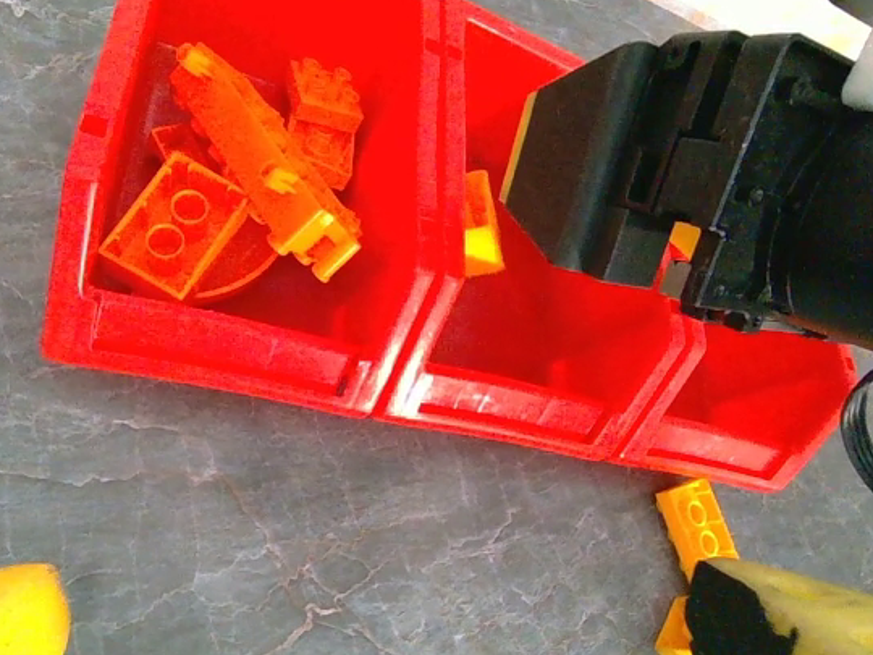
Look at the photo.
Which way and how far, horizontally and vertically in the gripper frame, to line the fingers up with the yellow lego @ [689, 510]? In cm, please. To line the gripper up with the yellow lego @ [689, 510] in its own frame, it should move 16.6 cm to the right and 14.3 cm down.
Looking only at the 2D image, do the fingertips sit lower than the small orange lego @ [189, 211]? Yes.
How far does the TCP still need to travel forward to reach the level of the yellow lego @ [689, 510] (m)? Estimated 0.196 m.
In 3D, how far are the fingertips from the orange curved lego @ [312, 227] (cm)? I estimate 14.8 cm.
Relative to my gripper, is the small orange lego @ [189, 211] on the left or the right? The small orange lego @ [189, 211]? left.
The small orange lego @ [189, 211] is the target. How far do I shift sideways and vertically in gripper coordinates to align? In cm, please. It's 6.6 cm to the left and 2.0 cm up.
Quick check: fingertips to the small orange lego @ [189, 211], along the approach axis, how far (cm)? 15.9 cm forward.
